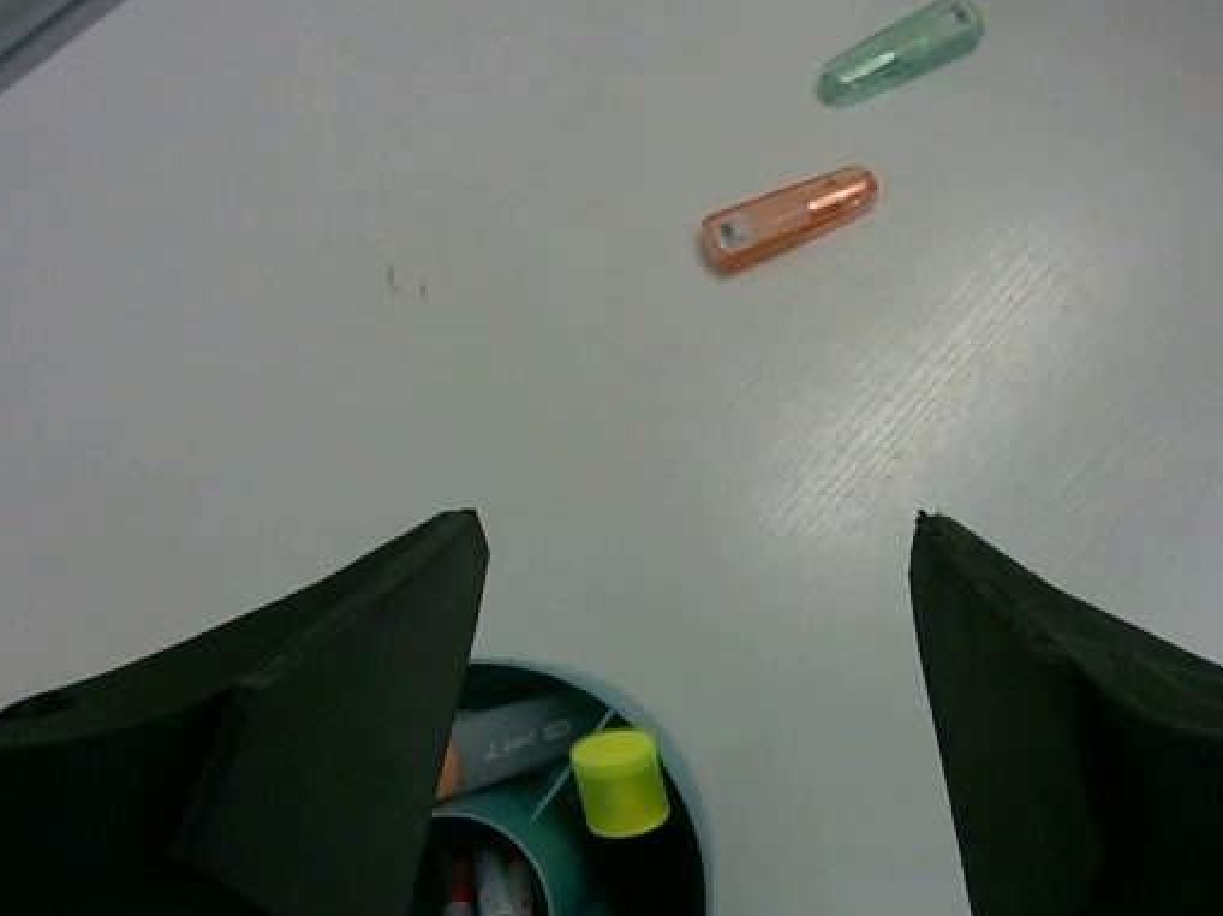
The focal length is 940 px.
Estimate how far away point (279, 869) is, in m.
0.09
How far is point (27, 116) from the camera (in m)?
0.46
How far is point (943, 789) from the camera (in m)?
0.38
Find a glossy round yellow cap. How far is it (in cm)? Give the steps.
Location: (616, 768)
Endpoints: (608, 732), (634, 835)
Apparent size = √((634 - 608)² + (835 - 732)²) = 106 px
Physical size ≈ 3.1 cm
Depth = focal length × physical size / apparent size = 940 × 3.1 / 106 = 27.5 cm
